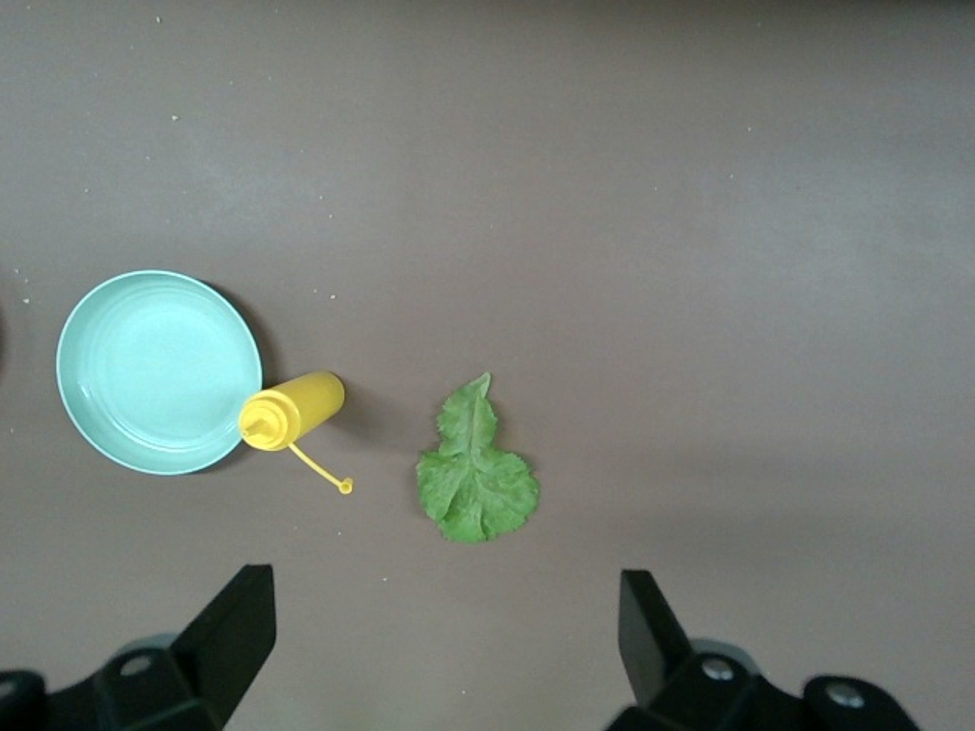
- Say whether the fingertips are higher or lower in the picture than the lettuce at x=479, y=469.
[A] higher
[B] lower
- B
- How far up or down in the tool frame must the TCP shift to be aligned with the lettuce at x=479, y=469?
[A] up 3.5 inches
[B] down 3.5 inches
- B
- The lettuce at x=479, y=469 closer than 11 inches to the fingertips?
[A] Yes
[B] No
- B
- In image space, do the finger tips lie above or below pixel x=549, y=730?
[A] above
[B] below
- A
